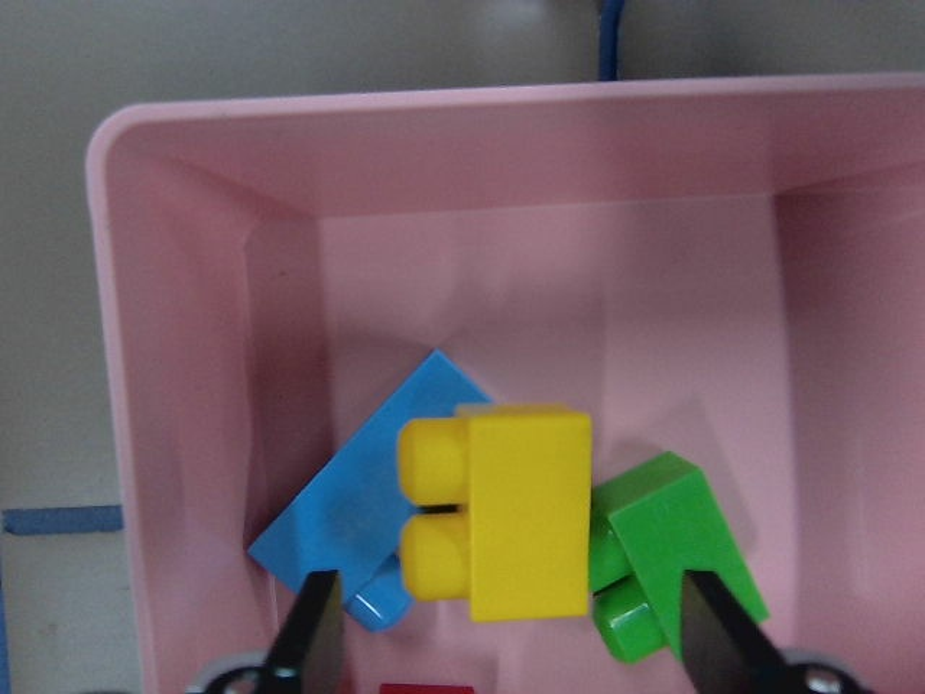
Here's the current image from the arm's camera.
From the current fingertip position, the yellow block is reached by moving 0.1 cm left, 0.0 cm up and 2.0 cm forward.
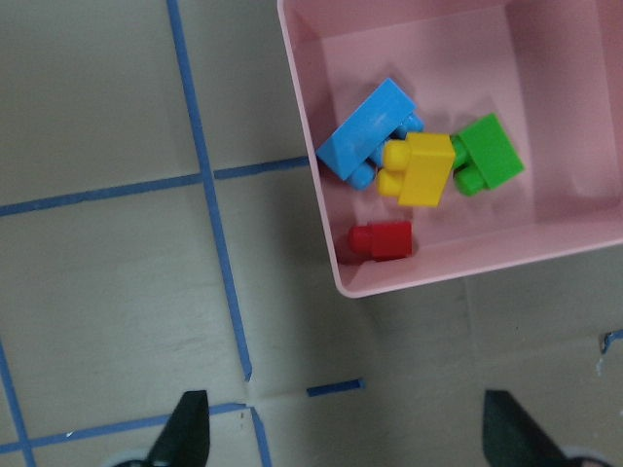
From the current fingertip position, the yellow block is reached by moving 7.8 cm right, 8.6 cm up and 25.7 cm forward.
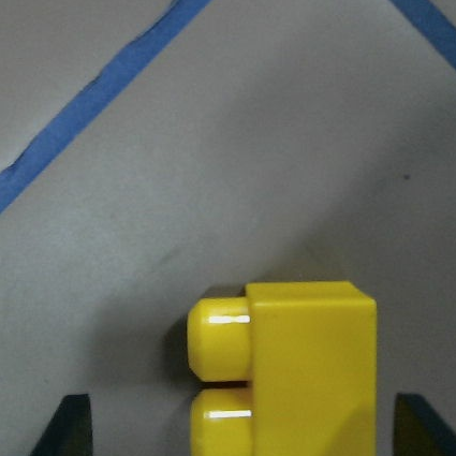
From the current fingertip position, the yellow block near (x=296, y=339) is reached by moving 1.4 cm right, 2.4 cm up and 1.0 cm back.
